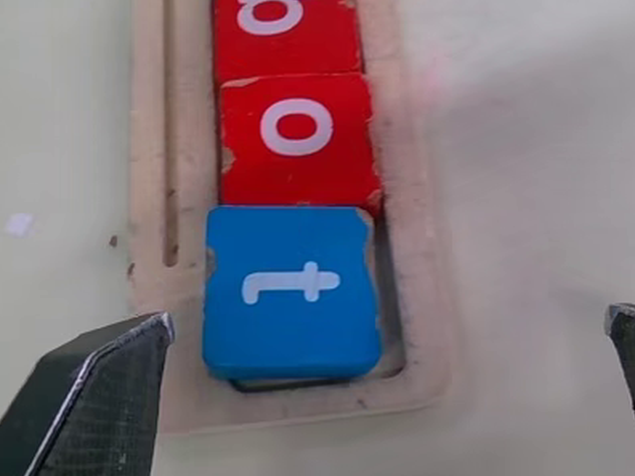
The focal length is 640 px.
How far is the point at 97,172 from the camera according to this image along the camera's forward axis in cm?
13.8

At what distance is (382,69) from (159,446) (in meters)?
0.092

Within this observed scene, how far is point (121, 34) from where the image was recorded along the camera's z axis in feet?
0.505

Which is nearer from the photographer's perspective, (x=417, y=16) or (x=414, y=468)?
(x=414, y=468)

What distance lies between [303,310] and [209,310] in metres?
0.017

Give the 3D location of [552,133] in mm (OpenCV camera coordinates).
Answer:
(50, -22, 135)

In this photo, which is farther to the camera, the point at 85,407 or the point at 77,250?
the point at 77,250

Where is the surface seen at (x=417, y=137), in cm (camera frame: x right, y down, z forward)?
(2.1, -2.1, 13.6)

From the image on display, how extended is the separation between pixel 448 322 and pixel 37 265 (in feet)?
0.275

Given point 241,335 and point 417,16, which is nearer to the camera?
point 241,335

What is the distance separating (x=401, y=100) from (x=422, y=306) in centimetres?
4.8

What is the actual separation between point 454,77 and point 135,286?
8.2cm

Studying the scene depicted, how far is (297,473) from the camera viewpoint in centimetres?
10.8

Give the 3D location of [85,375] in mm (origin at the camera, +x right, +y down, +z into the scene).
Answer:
(-26, 16, 71)

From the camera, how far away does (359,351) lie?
0.107 metres

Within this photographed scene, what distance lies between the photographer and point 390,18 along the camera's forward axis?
0.150 m

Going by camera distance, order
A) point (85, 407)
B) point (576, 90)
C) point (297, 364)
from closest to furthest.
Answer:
point (85, 407) → point (297, 364) → point (576, 90)

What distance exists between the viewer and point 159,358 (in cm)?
9.5

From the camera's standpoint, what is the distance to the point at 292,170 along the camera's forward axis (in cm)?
12.4

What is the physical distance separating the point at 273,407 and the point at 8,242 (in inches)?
2.65

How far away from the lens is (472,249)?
124mm

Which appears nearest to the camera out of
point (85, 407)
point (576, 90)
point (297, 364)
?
point (85, 407)

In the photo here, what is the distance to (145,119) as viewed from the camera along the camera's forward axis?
0.462 ft
